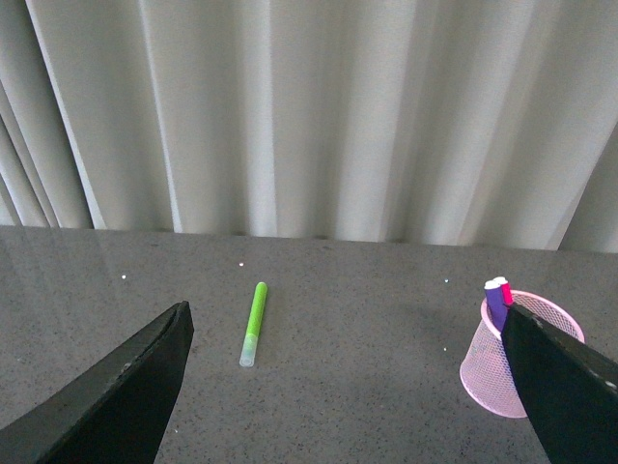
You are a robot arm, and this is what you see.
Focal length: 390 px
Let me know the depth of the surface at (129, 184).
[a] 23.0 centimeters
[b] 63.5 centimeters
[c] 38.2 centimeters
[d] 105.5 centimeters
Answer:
b
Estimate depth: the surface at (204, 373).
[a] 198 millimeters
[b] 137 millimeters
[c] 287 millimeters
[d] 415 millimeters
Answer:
d
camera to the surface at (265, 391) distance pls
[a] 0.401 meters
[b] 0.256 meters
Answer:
a
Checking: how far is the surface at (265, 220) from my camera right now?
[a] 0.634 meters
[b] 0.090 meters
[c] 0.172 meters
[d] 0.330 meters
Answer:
a
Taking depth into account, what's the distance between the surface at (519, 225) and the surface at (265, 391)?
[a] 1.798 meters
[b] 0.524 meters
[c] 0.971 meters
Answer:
b
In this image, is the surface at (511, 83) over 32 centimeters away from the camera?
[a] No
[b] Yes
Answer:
b
